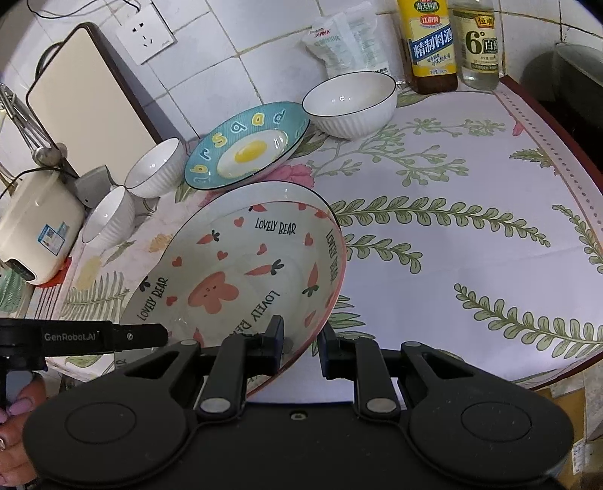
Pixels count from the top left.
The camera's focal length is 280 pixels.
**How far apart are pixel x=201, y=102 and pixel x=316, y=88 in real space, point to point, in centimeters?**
Somewhere around 23.7 cm.

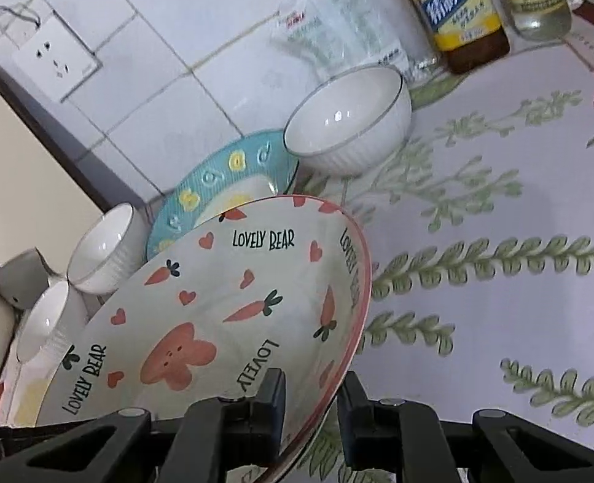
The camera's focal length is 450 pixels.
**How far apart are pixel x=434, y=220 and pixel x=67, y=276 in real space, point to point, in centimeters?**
Somewhere around 42.2 cm.

